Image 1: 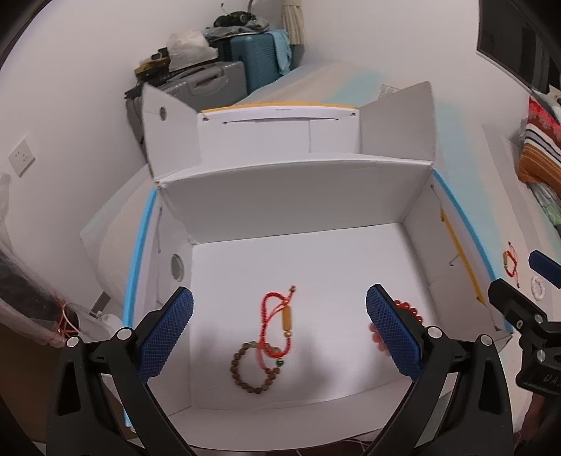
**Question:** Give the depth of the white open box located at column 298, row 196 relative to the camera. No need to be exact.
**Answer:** about 10 inches

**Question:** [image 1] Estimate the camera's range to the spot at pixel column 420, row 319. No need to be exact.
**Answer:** about 8 inches

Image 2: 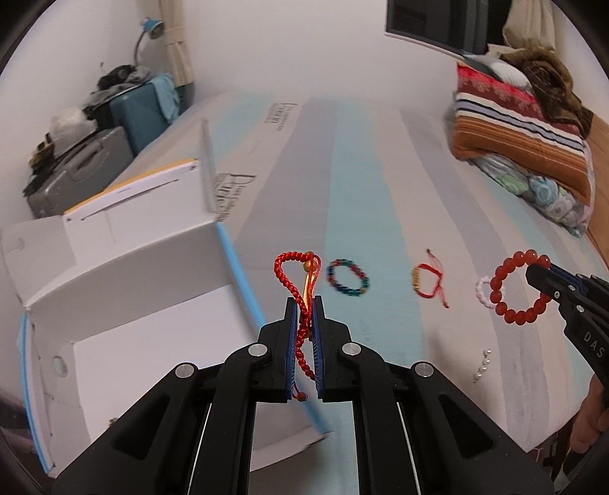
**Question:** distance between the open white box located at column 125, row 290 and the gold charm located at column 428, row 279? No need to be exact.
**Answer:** about 17 inches

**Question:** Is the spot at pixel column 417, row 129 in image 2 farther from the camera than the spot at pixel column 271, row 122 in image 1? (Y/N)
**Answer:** Y

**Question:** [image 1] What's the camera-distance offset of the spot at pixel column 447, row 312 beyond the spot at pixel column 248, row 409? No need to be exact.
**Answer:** about 1 inch

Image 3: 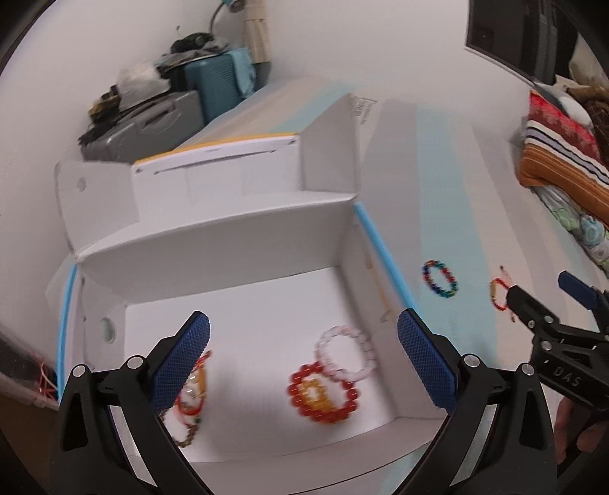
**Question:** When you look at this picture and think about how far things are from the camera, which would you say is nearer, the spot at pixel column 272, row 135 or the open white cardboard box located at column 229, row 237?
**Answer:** the open white cardboard box located at column 229, row 237

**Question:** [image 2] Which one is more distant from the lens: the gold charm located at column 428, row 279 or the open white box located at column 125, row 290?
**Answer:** the gold charm

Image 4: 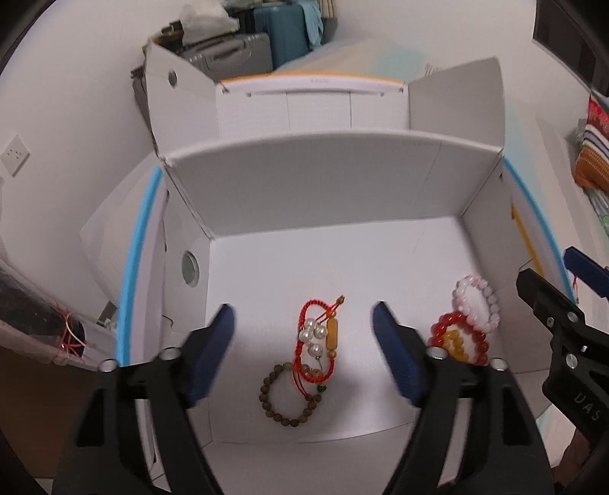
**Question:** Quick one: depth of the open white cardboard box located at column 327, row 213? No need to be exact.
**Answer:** about 10 inches

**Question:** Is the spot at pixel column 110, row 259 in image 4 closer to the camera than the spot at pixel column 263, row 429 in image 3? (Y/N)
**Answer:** N

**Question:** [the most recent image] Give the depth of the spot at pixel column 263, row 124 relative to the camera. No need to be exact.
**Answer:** about 14 inches

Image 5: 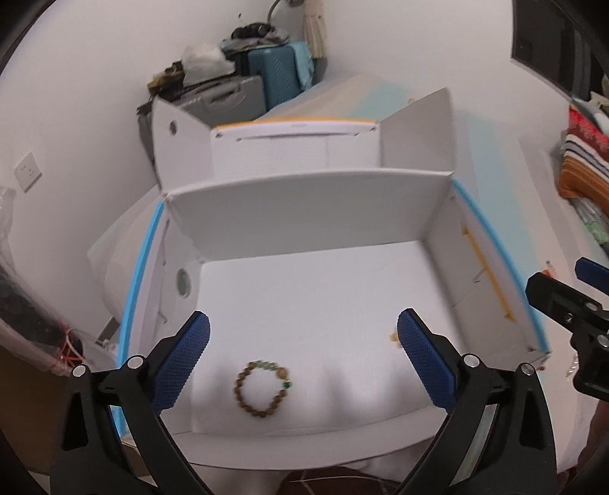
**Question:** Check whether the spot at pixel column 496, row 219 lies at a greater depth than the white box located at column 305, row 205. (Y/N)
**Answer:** Y

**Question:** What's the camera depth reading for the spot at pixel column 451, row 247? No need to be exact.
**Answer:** about 10 inches

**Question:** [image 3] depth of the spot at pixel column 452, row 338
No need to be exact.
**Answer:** about 10 inches

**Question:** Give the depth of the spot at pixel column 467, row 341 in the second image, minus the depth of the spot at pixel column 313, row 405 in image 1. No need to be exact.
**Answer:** 4 inches

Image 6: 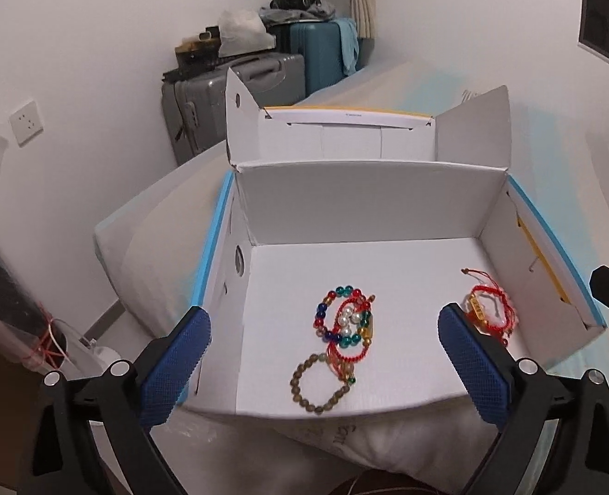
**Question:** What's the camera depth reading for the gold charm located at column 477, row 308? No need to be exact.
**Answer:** about 10 inches

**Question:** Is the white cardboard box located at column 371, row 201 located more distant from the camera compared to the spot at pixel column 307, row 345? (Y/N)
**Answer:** Y

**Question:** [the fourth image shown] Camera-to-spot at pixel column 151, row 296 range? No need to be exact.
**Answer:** about 5 inches

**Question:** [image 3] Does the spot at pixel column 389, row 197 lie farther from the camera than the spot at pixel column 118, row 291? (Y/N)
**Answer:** Y

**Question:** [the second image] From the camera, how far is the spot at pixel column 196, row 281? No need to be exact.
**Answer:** about 11 inches

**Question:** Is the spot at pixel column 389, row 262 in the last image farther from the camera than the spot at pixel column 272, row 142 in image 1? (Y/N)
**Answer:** N

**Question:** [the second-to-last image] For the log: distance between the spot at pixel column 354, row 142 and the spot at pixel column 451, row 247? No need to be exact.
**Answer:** about 11 inches

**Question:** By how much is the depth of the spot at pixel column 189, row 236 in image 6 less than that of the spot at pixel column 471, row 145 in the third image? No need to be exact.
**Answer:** 12 inches

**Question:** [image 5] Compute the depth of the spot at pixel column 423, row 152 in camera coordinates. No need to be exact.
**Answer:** about 11 inches

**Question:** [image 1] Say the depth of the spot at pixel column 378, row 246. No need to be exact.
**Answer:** about 11 inches

